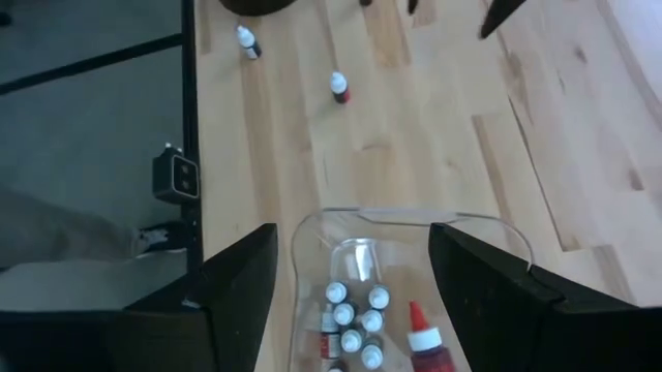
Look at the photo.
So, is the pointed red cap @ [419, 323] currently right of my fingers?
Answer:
Yes
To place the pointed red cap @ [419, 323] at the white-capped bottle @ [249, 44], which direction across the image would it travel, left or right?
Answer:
Left
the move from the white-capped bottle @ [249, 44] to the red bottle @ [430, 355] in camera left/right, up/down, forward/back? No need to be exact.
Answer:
Right by 18 cm / down by 31 cm / back by 13 cm
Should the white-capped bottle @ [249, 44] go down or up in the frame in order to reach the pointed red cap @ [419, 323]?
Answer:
Down
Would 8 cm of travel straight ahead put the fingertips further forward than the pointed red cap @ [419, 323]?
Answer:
No
